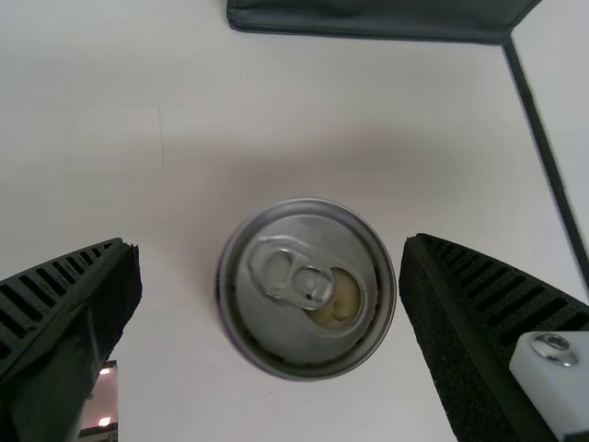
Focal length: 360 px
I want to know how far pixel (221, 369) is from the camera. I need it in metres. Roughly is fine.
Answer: 0.24 metres
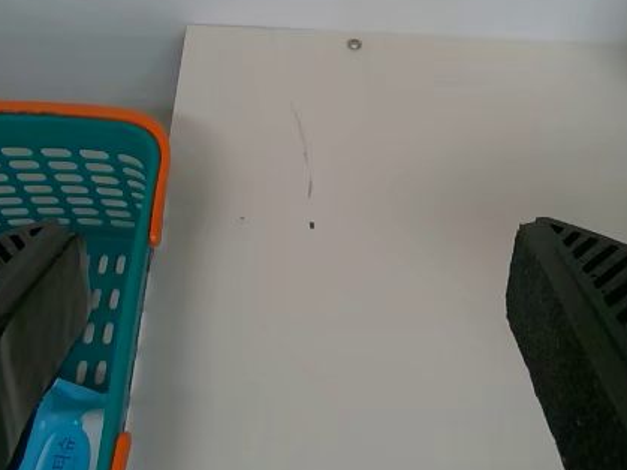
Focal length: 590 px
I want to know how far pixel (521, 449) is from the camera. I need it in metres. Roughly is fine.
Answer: 0.43 metres
